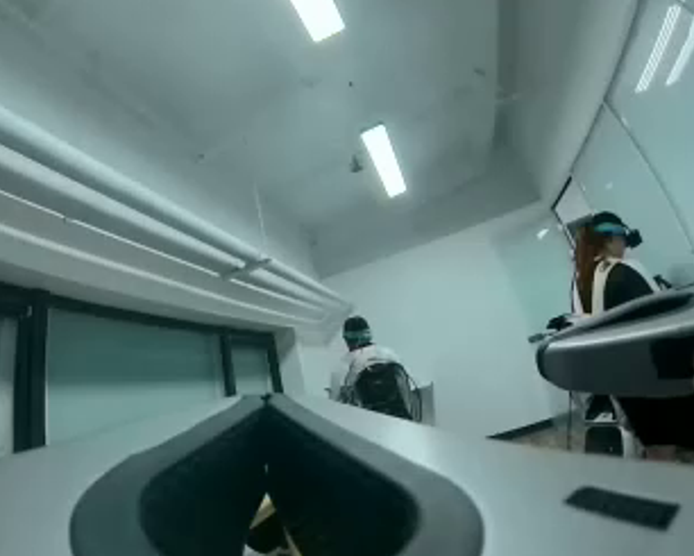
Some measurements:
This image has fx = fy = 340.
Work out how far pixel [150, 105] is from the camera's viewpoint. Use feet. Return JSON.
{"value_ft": 6.7}

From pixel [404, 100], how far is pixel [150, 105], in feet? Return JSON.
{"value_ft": 7.4}

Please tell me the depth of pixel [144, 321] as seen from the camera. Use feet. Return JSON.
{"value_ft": 6.8}

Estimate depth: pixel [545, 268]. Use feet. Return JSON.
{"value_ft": 13.1}

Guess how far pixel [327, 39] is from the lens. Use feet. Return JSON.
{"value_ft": 7.0}

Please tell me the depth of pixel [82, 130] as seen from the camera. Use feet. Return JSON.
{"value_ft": 4.6}

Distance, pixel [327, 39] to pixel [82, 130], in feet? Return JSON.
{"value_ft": 5.9}

